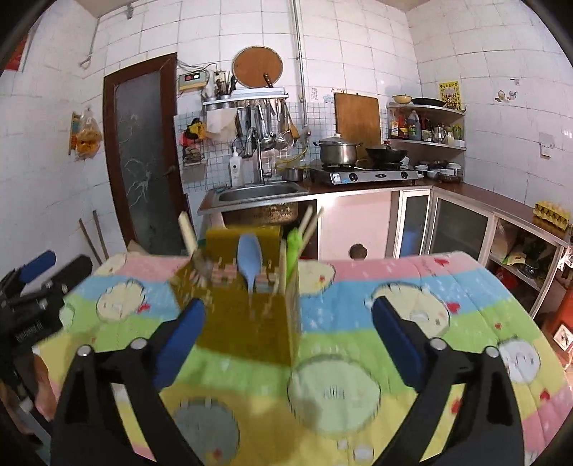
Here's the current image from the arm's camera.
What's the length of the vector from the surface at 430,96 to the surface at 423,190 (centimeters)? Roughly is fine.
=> 119 cm
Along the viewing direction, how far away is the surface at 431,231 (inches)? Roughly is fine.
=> 54 in
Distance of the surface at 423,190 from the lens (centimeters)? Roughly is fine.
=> 131 cm
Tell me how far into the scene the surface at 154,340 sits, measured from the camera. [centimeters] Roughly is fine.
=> 7 cm
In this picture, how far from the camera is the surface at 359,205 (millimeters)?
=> 1280 mm
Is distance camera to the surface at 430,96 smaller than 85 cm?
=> no
